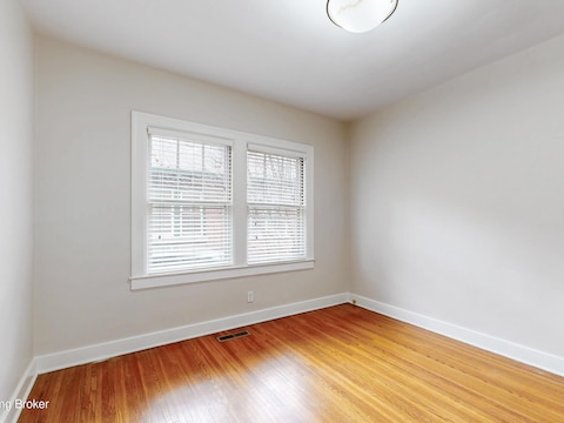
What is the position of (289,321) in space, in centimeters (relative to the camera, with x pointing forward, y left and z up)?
(358, -12, -133)

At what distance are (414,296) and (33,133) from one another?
12.9ft

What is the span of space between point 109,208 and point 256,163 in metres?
1.60

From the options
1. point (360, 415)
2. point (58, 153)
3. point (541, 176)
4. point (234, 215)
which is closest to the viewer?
point (360, 415)

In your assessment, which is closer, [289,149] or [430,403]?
[430,403]

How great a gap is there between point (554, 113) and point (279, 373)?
10.1 ft

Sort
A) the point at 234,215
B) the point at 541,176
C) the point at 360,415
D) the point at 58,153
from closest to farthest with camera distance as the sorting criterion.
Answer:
the point at 360,415
the point at 541,176
the point at 58,153
the point at 234,215

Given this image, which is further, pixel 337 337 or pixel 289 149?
pixel 289 149

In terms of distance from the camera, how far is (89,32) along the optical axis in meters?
2.54

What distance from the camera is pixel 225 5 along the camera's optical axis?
2110 mm

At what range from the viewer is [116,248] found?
288 centimetres

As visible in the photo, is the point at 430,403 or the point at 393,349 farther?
the point at 393,349

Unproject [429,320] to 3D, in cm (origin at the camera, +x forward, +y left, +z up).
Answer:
(313, -166, -121)

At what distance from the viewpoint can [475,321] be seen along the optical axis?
271 cm

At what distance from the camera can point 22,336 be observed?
231cm

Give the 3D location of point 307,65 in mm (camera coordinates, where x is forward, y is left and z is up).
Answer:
(2836, -263, 1412)

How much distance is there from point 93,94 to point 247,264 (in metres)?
2.20

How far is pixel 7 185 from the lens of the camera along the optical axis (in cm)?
198

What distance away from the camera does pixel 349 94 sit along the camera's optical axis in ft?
11.3

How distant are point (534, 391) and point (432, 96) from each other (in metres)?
2.87

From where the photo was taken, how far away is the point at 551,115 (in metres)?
2.20

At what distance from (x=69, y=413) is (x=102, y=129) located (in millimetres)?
2180

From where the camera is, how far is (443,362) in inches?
95.3
